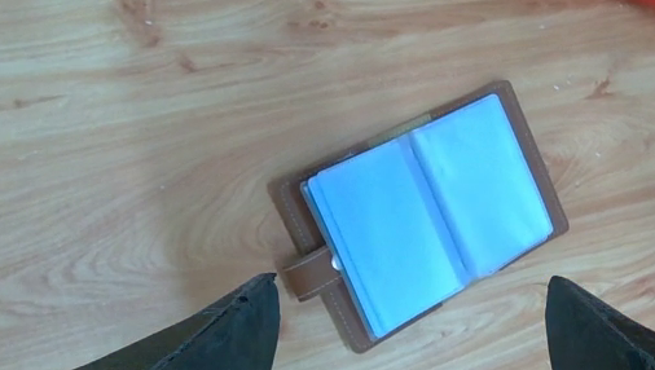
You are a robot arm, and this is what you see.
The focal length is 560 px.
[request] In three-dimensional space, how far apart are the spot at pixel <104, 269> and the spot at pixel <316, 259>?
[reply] Close to 101 mm.
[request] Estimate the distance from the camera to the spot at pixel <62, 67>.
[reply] Around 287 mm.
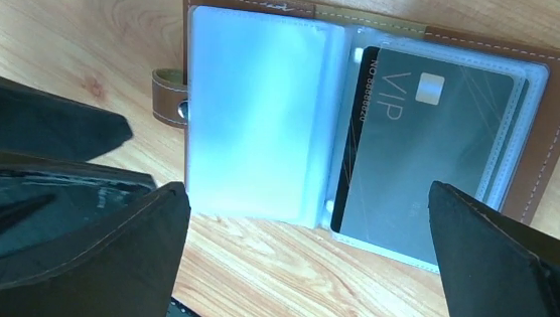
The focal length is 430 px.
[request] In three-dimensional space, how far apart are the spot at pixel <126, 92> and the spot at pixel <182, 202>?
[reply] Close to 114 mm.
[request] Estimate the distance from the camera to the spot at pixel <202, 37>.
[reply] Around 171 mm.
